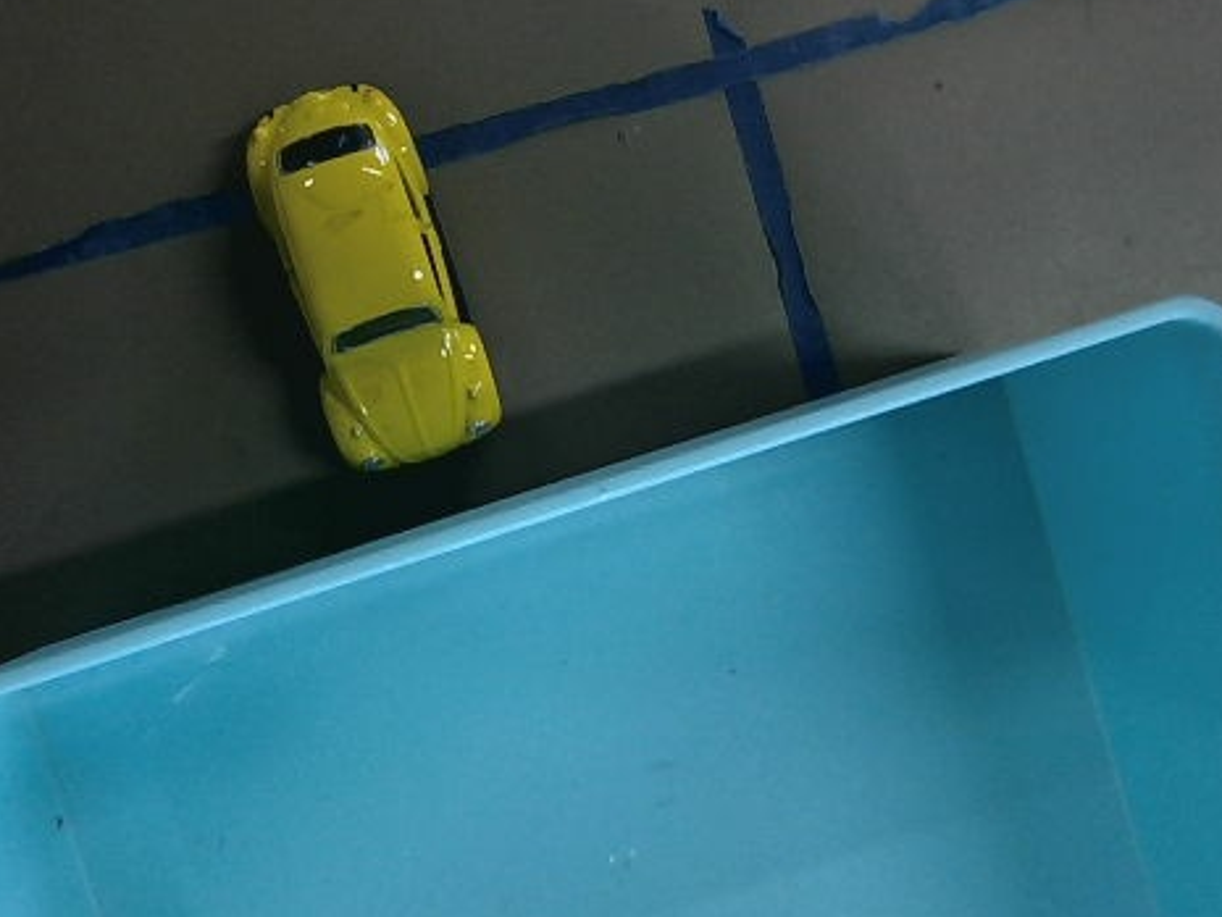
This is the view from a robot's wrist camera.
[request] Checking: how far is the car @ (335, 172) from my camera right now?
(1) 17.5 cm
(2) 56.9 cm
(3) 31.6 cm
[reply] (3) 31.6 cm
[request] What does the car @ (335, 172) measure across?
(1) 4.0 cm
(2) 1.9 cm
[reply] (1) 4.0 cm
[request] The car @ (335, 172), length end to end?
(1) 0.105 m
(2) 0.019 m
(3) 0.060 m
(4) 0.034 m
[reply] (1) 0.105 m
